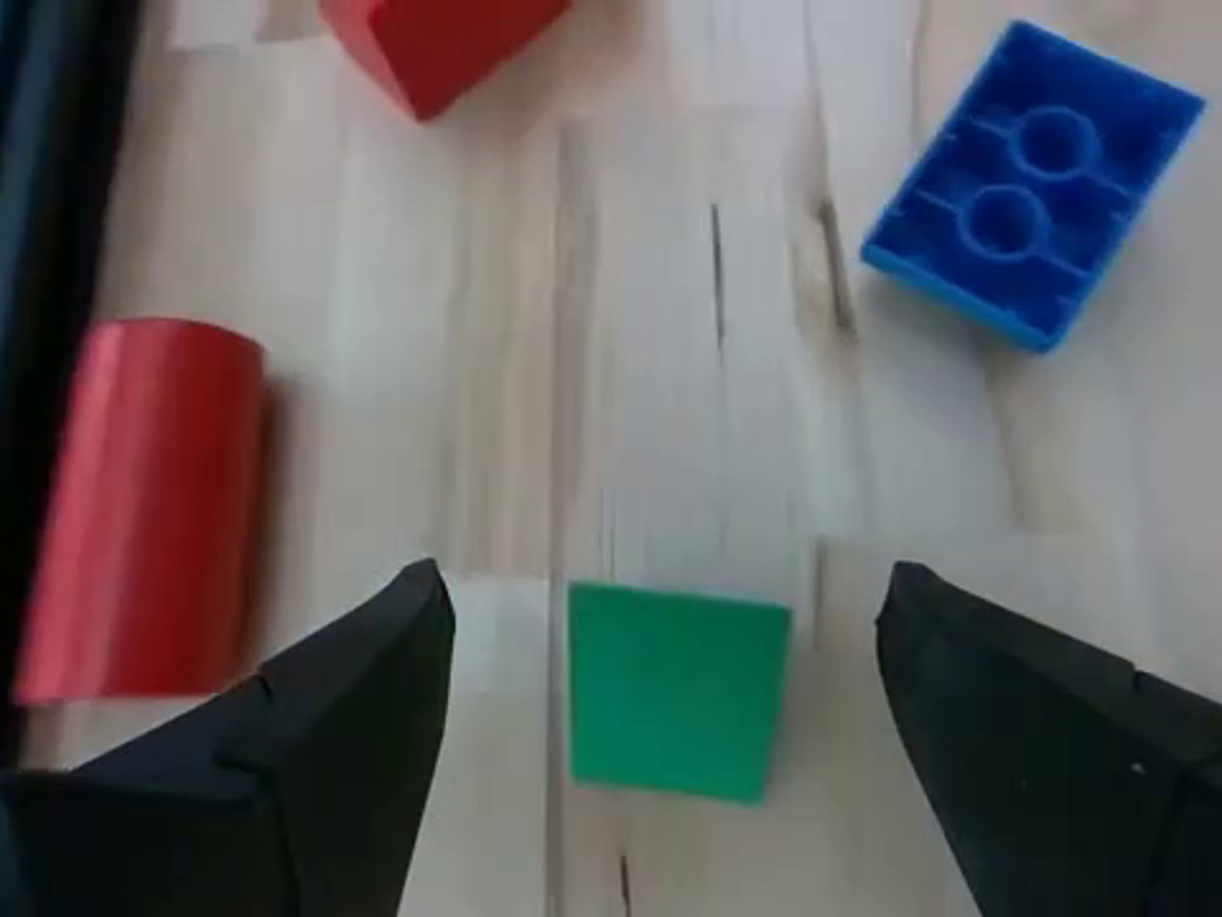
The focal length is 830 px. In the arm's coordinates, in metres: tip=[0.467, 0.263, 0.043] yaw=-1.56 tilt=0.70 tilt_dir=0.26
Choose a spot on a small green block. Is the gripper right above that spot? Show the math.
Small green block: at (678, 689)
Spot straight below the gripper: (663, 613)
Error right in the image ≈ 0.001 m
Error up in the image ≈ -0.009 m
Image right, in the arm's axes = (cos(yaw), sin(yaw)) = (cos(-1.56), sin(-1.56)) = (0.011, -1.000)
Image up, in the arm's axes = (-sin(yaw), cos(yaw)) = (1.000, 0.011)
Move = error right × image right + error up × image up = 0.001 × (0.011, -1.000) + (-0.009) × (1.000, 0.011) = (-0.009, -0.001) m
Goal = tip + move = (0.467, 0.263) + (-0.009, -0.001) = (0.458, 0.262) m
Length of the move = √((-0.009)² + (-0.001)²) = 0.009 m
Lined up (within 0.02 m)? 0.009 < 0.02, so yes
